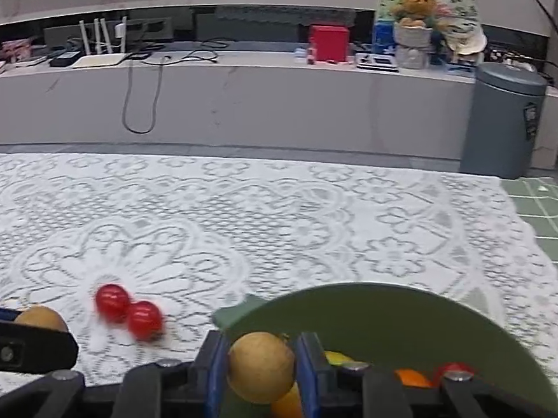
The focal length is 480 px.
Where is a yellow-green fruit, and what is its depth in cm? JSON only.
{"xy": [261, 363], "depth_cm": 14.2}
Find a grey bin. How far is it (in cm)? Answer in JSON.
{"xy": [509, 96], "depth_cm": 129.0}
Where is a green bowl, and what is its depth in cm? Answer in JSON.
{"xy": [392, 326], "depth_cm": 29.2}
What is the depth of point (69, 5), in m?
1.726
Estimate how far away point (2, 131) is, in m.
1.770
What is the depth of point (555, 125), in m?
1.520
